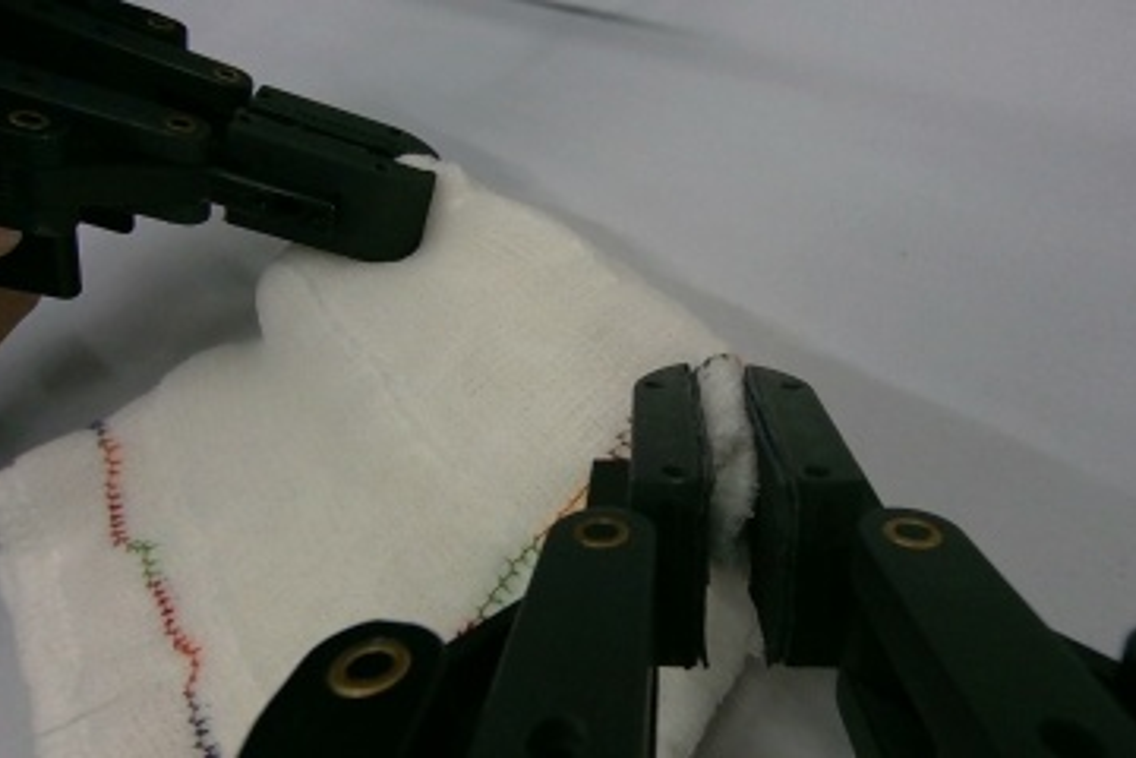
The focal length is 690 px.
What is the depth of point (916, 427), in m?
0.118
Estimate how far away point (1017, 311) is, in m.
0.124
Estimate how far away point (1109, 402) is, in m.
0.111
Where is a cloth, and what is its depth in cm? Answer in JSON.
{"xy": [326, 487], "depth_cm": 13.2}
